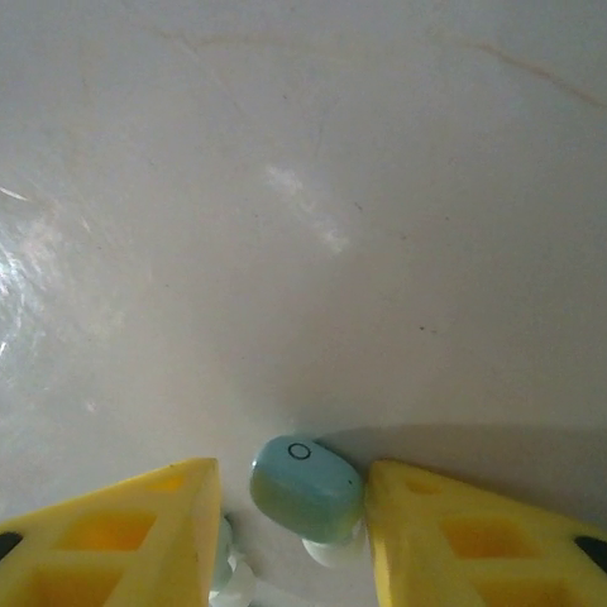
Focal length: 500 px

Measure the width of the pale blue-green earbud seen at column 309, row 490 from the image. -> 1.6 cm
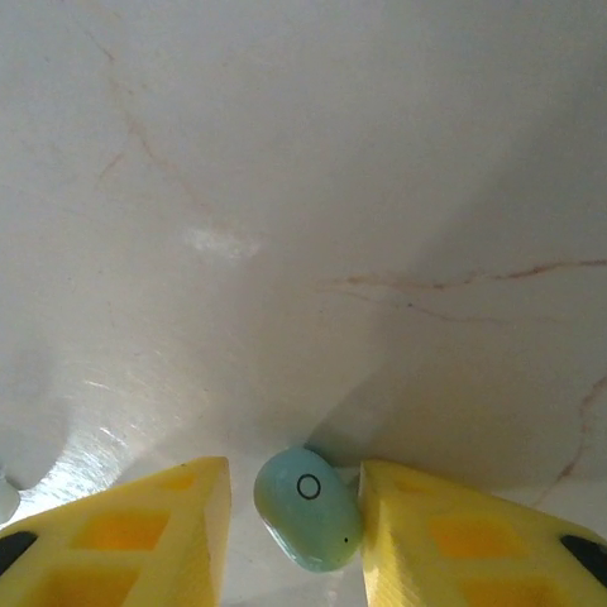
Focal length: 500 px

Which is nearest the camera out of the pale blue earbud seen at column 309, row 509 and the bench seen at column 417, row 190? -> the bench
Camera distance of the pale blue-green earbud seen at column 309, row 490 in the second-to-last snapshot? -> 8.6 cm
